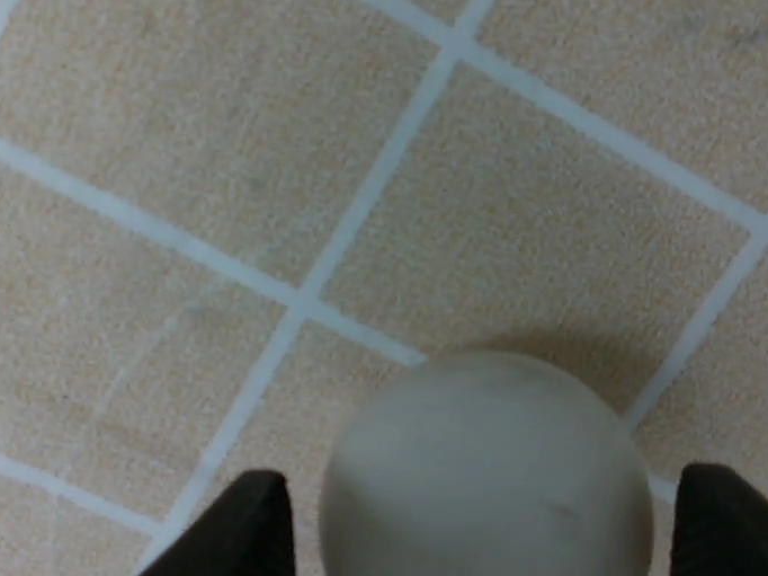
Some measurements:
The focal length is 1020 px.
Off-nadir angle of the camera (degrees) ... 20
